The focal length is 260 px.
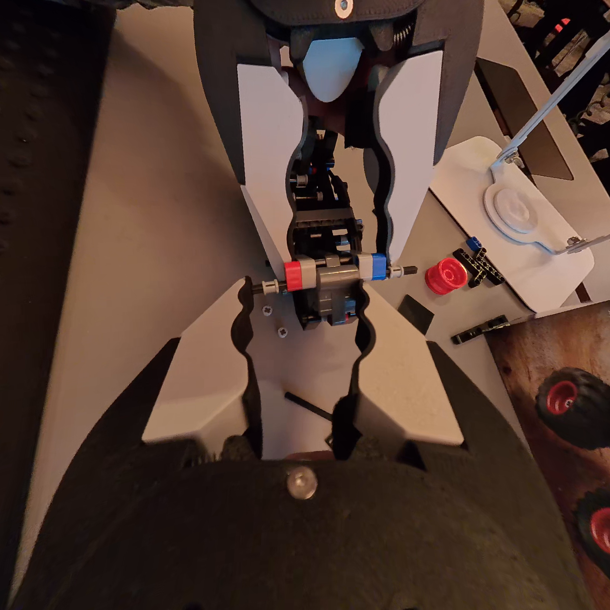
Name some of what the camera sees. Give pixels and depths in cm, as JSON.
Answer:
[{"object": "red wheel hub", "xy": [445, 275], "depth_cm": 24.4}, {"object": "black axle", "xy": [307, 407], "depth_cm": 18.1}]

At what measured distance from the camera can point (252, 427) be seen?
17.0cm

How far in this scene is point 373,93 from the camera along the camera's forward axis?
0.104 metres

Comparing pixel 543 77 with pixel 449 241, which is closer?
pixel 449 241

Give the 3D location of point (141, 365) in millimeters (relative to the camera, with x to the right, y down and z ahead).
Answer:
(-107, 39, 167)

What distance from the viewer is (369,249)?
24.8 cm

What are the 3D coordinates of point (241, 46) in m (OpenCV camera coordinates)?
(-0.022, -0.090, 0.090)

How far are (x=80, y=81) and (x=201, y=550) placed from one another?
324 mm

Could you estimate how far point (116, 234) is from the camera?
0.624 ft

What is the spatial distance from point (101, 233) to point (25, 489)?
6.23 inches

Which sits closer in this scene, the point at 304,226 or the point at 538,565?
the point at 538,565

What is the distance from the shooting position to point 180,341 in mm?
89

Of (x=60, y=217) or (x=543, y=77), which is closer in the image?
(x=60, y=217)

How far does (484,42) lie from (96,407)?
773mm

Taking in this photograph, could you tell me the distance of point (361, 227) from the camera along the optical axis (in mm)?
178

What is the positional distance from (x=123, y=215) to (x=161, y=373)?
17.8 centimetres

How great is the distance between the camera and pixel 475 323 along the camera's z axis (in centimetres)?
25.0

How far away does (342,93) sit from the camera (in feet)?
0.428
